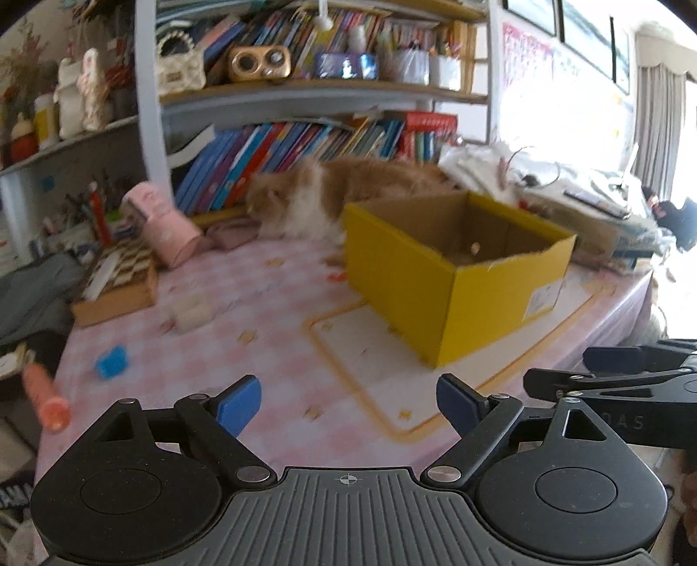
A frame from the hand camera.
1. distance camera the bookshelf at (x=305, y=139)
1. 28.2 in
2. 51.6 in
1. 28.2 in
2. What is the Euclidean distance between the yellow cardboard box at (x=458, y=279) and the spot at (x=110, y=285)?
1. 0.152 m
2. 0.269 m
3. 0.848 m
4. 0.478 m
4. 0.478 m
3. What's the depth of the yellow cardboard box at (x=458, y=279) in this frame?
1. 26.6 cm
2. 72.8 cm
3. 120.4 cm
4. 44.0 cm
1. 26.6 cm
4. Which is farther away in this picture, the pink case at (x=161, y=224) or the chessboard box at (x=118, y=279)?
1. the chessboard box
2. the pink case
2. the pink case
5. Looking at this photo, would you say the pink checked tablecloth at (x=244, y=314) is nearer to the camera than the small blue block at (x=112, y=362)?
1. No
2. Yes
1. No
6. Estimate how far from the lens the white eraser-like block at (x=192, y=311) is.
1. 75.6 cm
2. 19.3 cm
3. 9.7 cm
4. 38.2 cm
4. 38.2 cm
